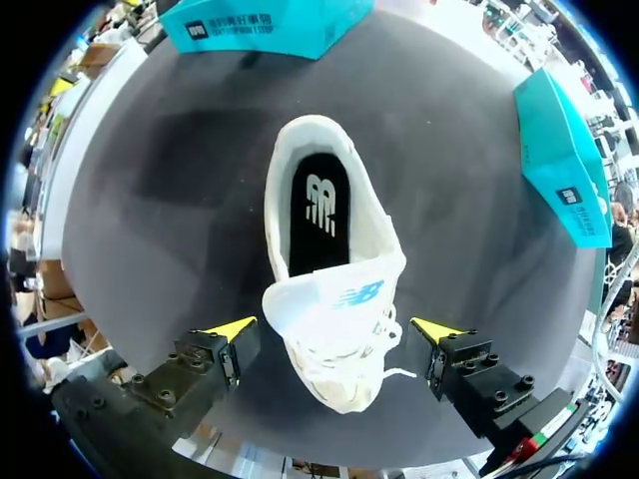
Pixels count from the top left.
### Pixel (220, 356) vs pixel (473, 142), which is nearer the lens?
pixel (220, 356)

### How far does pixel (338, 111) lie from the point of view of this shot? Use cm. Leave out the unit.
23.7

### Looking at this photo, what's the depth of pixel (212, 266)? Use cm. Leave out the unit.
22.3

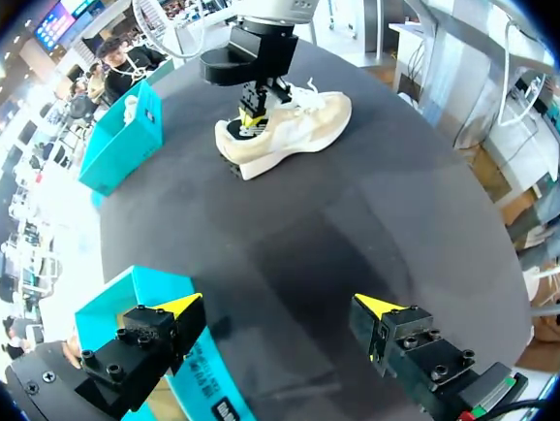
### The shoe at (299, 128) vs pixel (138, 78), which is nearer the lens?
shoe at (299, 128)

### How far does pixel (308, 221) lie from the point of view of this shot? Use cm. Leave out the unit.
34.9

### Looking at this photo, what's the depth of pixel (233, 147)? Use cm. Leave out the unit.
33.6

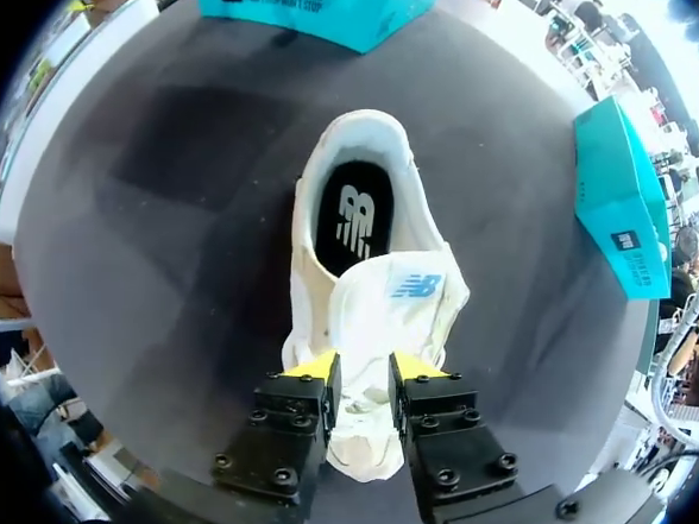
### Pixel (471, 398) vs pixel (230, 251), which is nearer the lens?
pixel (471, 398)

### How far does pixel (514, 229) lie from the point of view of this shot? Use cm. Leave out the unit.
25.7

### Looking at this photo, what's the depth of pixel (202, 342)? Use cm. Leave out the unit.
20.1

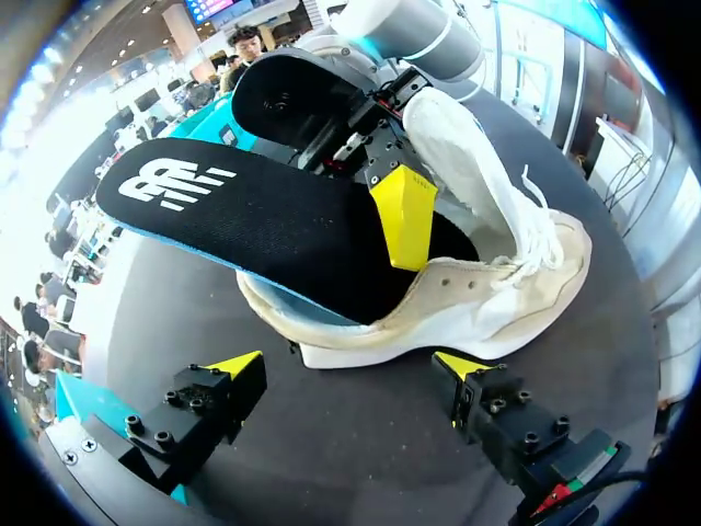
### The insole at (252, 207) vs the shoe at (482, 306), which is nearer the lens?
insole

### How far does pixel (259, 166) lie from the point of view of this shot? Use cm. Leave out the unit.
8.3

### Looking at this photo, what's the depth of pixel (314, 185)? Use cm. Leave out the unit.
9.4

